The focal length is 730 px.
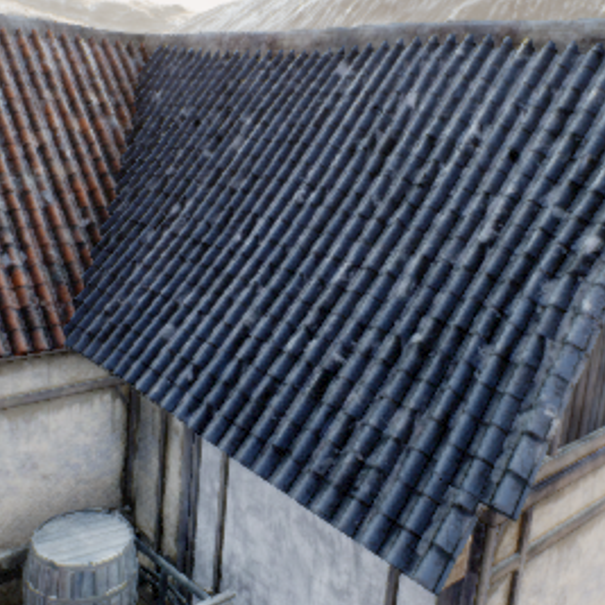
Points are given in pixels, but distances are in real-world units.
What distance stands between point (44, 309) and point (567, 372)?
188 inches

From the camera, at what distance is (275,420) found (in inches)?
192

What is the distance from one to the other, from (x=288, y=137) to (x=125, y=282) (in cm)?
205

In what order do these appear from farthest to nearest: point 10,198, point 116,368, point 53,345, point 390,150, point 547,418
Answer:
point 10,198, point 53,345, point 116,368, point 390,150, point 547,418

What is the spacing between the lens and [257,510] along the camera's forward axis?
635cm

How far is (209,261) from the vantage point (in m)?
6.29

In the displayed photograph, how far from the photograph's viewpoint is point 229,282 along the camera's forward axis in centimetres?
601

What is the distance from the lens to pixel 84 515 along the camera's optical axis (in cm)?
722

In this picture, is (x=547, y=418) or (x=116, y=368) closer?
(x=547, y=418)

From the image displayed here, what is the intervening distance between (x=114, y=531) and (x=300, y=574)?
6.66 ft

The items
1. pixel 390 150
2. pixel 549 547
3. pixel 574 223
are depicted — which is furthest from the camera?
pixel 390 150

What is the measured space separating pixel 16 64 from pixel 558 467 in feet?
23.2

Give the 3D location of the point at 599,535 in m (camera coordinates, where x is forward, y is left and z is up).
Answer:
(5.99, -2.39, -1.86)

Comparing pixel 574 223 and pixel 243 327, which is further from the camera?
pixel 243 327

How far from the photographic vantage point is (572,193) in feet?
15.1

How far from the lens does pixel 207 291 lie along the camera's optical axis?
611 centimetres

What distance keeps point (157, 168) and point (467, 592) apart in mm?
5184

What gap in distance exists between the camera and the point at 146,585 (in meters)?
7.99

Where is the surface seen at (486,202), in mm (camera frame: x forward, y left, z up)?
(4950, -1254, 699)

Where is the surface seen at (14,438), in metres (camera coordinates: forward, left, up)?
(6.80, 2.68, -1.24)

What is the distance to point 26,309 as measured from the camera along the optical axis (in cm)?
665

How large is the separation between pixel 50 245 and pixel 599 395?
5.15 m

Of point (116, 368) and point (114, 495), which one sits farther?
point (114, 495)
